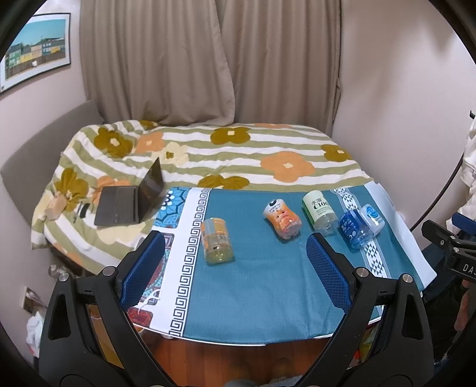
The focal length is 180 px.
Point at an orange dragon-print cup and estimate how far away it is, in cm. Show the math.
Position in the image: (286, 223)
Edge pixels: (273, 225), (292, 211)
Apparent size = √((292 - 273)² + (225 - 211)²) = 24 px
Real size ≈ 5.3 cm
Distance = focal length × real size / apparent size = 180 × 5.3 / 24 = 39.8 cm
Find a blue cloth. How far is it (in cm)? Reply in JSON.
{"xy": [270, 296], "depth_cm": 29.6}
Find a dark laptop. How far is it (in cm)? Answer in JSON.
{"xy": [123, 204], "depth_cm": 72.4}
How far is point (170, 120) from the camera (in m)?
1.48
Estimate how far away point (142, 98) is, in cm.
127.3
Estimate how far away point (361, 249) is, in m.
0.36
